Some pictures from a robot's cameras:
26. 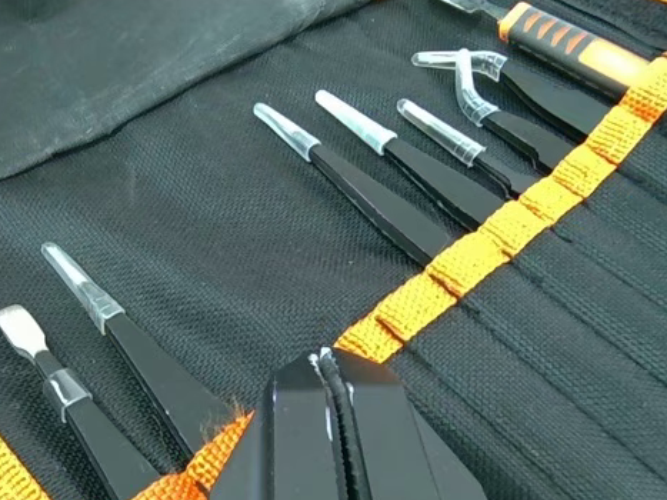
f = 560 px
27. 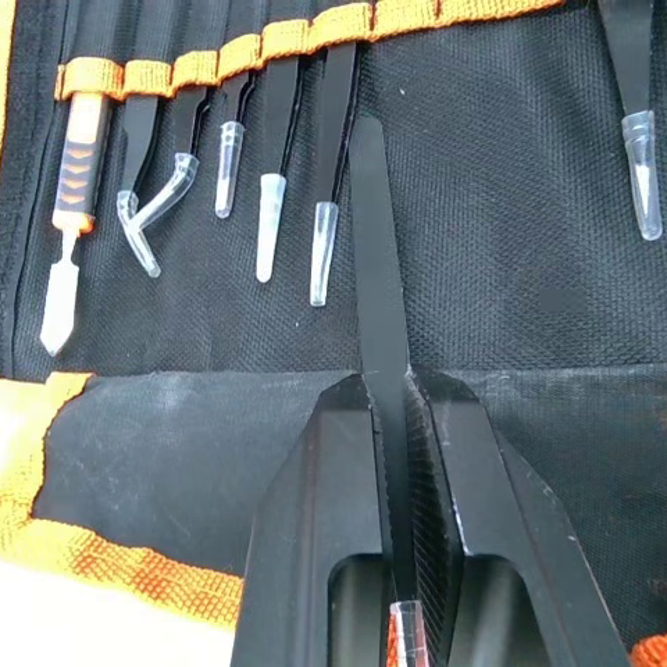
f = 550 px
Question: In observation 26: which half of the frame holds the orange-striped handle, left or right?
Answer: Right.

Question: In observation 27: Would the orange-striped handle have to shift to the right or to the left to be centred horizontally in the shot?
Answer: Right.

